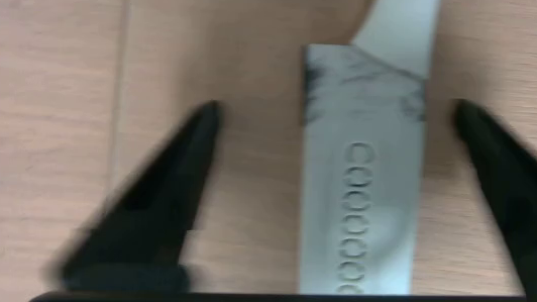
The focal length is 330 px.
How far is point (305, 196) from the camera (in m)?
0.127
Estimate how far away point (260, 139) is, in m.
0.138
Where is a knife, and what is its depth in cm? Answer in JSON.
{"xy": [366, 76], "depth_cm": 12.4}
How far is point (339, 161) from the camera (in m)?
0.125
